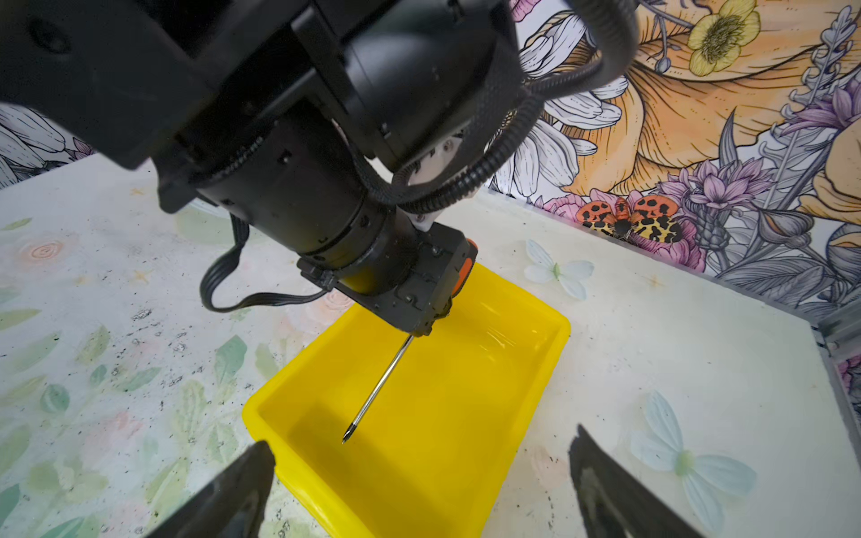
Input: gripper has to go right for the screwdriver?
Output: no
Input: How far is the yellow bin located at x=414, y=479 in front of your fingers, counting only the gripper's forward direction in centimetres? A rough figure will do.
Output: 10 centimetres
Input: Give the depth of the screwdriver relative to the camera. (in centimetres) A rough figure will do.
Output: 28 centimetres
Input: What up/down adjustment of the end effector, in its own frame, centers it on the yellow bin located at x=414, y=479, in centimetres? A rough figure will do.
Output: down: 18 centimetres
